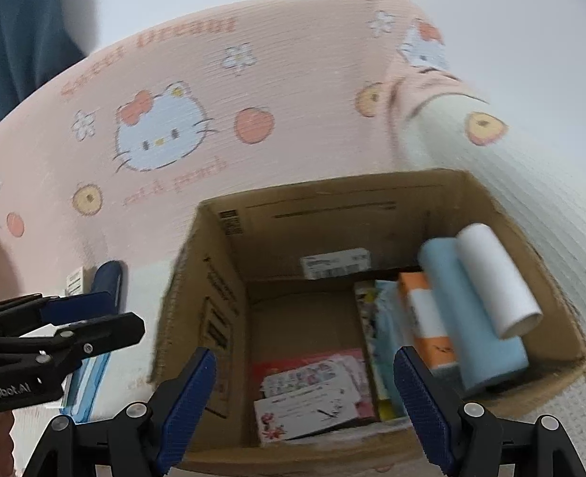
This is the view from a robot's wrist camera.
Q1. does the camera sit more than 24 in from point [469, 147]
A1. no

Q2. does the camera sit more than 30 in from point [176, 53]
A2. no

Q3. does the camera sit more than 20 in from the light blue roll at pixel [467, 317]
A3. no

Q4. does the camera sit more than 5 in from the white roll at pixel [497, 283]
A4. yes

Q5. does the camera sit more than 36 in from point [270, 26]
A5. no

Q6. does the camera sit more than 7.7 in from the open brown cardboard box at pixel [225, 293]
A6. yes

